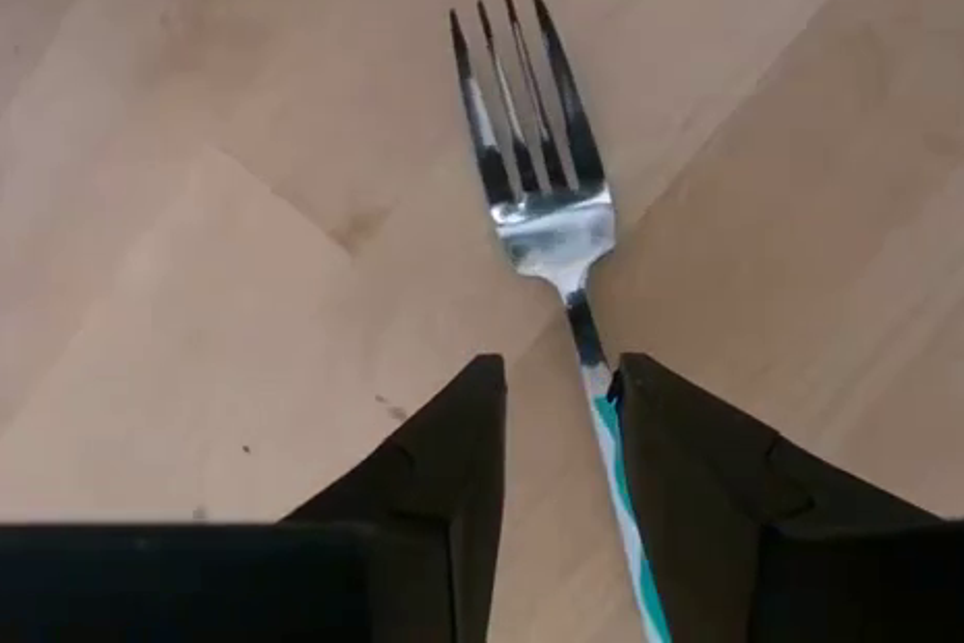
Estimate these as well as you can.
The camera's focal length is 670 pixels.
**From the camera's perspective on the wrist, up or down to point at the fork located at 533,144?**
Up

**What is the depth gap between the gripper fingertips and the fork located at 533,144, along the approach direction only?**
6.1 centimetres

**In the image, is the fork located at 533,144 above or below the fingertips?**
Above

